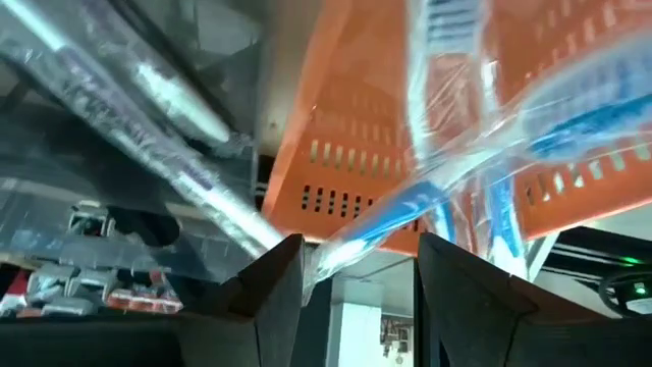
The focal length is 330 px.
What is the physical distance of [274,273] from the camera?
0.075 metres

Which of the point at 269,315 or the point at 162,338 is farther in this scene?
the point at 269,315

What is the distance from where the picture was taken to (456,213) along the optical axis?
13.3 cm

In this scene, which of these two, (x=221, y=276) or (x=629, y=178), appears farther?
(x=221, y=276)

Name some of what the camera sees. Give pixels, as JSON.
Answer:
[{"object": "orange basket", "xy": [408, 133]}]

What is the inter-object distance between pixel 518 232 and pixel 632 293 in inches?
10.48

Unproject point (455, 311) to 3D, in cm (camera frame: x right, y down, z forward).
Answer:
(3.1, 3.0, 8.0)

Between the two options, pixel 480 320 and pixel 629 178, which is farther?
pixel 629 178

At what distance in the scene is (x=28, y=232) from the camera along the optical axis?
16.7cm

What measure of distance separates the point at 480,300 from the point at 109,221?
0.608 feet

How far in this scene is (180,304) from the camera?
6.76 inches

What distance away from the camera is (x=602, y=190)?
0.108 m

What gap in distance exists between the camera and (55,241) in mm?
168

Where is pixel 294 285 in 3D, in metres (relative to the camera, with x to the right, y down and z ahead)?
(-0.009, 0.026, 0.088)

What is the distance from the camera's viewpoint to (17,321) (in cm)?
3.6

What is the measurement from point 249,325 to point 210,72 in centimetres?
12.5

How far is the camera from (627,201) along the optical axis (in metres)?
0.102

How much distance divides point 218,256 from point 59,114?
0.118 meters
